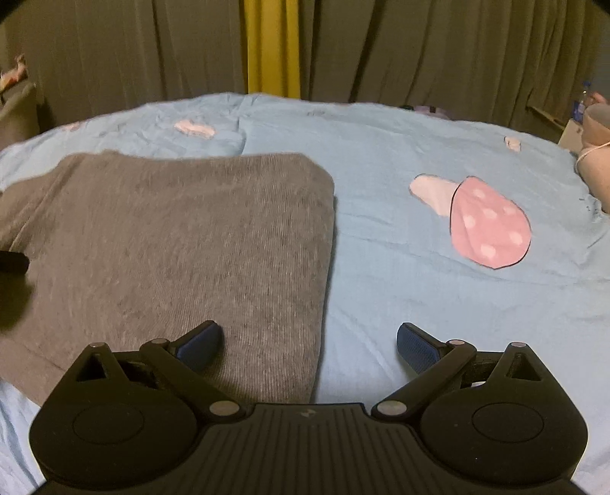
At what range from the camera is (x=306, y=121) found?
1.186 feet

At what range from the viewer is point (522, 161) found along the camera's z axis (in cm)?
32.2

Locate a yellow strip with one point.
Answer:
(272, 46)

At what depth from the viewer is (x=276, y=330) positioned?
145 mm

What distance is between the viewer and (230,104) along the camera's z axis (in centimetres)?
43.2

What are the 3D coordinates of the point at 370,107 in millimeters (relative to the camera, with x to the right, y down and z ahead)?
(107, -268, 440)

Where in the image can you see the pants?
(170, 248)

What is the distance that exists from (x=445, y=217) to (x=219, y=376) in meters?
0.22

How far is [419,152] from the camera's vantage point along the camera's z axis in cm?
30.9

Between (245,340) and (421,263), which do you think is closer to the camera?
(245,340)

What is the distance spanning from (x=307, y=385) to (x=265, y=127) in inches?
12.77

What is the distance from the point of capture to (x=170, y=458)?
38 millimetres

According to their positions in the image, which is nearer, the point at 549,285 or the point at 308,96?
the point at 549,285

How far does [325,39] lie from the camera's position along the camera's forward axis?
0.84 meters

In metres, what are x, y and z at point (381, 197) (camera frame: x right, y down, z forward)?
(0.066, -0.056, 0.250)

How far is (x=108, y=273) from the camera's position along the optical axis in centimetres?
16.6

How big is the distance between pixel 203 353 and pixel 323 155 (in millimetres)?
250

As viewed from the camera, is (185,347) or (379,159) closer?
(185,347)

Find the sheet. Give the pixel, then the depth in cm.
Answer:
(419, 305), 17.7 cm

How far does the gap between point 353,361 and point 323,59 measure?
1118mm
